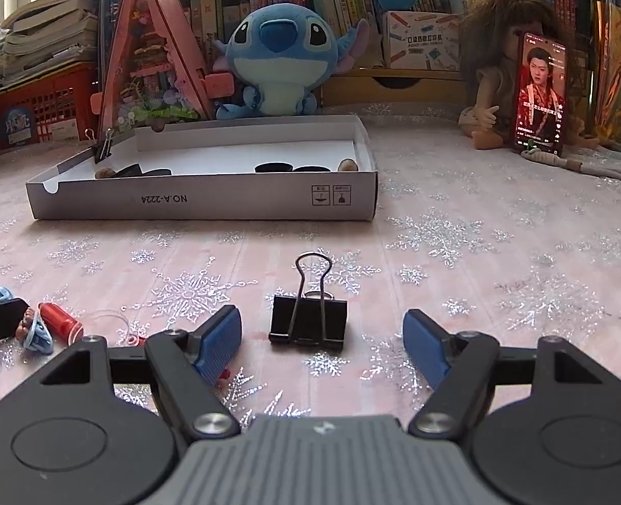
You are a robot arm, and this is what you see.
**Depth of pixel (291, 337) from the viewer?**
Approximately 16.3 cm.

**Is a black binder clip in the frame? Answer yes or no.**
Yes.

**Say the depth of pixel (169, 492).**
Approximately 4.2 cm.

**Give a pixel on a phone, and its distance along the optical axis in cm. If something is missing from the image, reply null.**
(541, 94), 39.6 cm

